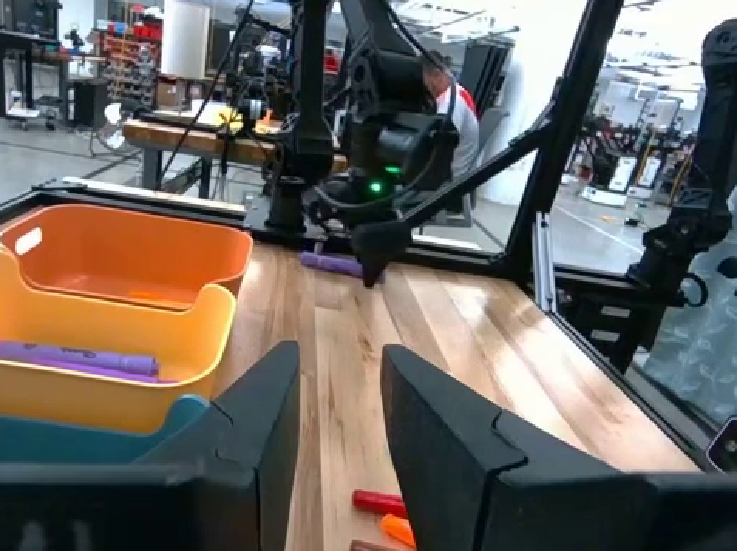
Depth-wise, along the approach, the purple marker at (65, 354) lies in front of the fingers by 22.1 centimetres.
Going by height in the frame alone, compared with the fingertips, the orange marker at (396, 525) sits lower.
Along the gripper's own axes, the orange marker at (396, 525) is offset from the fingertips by 4.5 centimetres right, 19.0 centimetres down and 13.9 centimetres forward.
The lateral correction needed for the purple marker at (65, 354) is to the left.
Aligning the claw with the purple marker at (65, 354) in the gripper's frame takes 18.3 centimetres left and 11.6 centimetres down.
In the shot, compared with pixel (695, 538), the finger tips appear higher.
